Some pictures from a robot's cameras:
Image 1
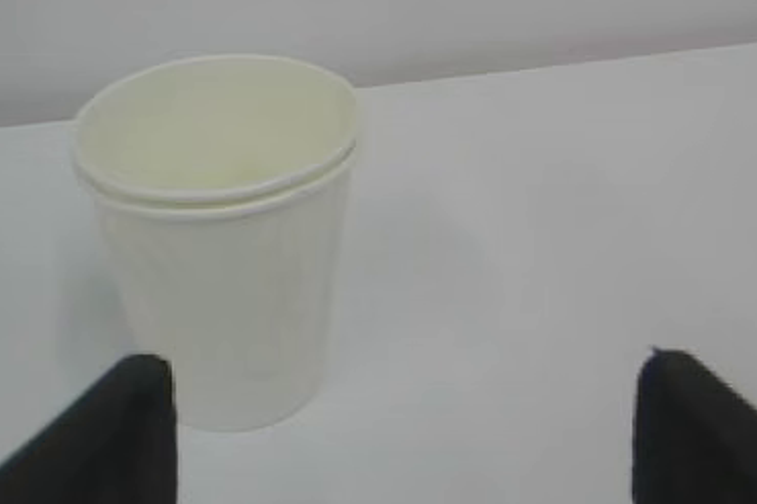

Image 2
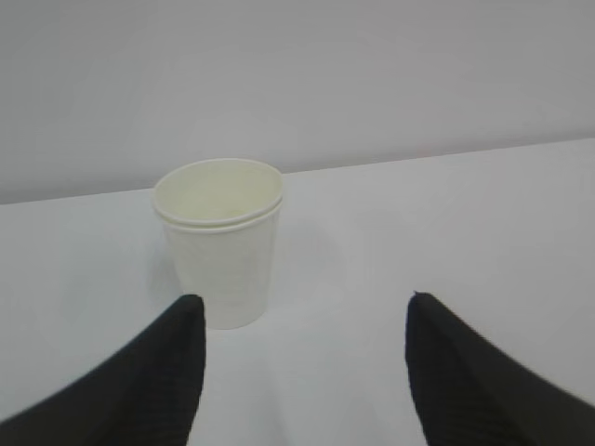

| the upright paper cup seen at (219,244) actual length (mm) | 107 |
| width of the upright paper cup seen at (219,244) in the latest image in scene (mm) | 60 |
